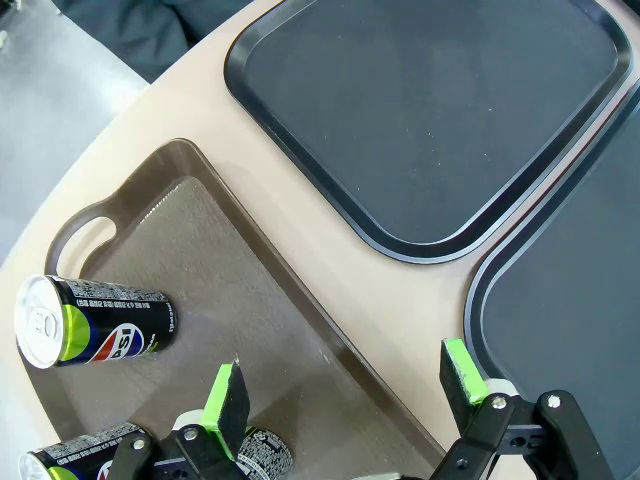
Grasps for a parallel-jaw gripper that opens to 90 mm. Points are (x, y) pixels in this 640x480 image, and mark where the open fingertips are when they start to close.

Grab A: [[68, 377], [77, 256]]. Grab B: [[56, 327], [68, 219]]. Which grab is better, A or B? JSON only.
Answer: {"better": "A", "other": "finger_hits_object"}

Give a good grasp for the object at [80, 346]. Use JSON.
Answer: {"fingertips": [[70, 259], [81, 380]]}

